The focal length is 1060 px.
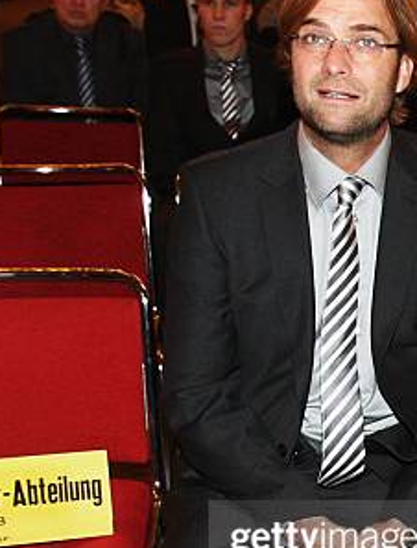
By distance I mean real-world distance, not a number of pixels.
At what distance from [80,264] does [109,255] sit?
95 millimetres

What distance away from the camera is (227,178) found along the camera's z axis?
1989mm

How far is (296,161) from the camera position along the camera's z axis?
2.02 m

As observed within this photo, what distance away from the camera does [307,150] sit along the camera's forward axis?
2.03m

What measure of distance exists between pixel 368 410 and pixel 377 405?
0.02 meters

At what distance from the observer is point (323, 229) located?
2000 mm

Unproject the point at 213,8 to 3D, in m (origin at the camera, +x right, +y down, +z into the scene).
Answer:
(0.02, -1.04, 4.24)

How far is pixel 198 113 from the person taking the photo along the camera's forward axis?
413 cm

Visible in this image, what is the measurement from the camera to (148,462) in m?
2.26

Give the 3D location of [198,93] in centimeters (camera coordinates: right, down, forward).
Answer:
(-4, -69, 414)

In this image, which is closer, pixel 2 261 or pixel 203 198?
pixel 203 198

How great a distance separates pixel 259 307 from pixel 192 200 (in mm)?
232

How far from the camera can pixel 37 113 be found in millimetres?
4140

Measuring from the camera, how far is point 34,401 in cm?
223

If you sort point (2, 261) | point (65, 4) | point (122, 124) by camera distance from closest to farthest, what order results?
point (2, 261) → point (122, 124) → point (65, 4)

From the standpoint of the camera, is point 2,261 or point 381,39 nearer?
point 381,39

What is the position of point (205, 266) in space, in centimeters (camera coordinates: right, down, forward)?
(0, -1, 194)

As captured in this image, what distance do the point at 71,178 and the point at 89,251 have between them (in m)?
0.50

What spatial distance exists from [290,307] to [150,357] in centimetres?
42

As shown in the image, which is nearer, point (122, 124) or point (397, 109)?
point (397, 109)

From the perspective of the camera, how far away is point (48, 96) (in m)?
4.85

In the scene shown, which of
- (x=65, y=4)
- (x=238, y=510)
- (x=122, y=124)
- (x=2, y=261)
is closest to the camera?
(x=238, y=510)

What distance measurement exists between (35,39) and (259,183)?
3090mm
